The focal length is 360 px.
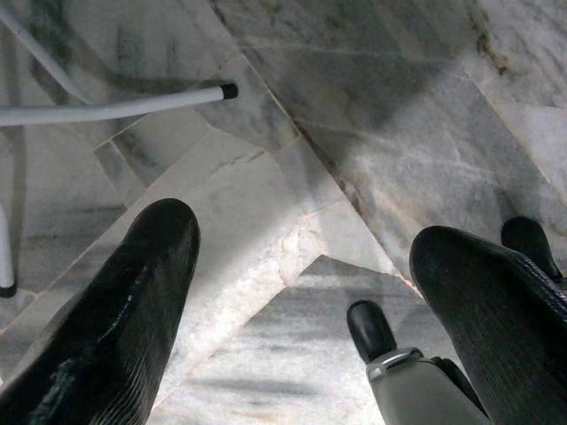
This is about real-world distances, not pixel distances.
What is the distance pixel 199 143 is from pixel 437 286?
0.645 meters

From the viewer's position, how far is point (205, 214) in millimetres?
683

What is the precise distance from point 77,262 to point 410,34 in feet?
2.519

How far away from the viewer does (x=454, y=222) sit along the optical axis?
65.7cm

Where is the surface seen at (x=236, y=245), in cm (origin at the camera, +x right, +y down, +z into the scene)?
(-9.3, 6.1, 67.7)

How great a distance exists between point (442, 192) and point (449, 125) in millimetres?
125

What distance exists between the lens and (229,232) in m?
0.679

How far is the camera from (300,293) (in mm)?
664

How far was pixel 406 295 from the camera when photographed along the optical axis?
652 mm

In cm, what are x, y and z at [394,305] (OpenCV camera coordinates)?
(19.7, 16.8, 65.3)

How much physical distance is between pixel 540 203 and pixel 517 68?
25.1 cm

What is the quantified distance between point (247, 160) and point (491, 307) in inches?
24.84

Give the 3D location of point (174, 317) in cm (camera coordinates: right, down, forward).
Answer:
(-2.7, 2.5, 8.8)

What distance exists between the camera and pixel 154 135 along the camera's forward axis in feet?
2.267

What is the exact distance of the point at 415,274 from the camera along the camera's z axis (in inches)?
4.18

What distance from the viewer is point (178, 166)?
687mm

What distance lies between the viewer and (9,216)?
704 mm

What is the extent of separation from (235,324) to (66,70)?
1.947 ft
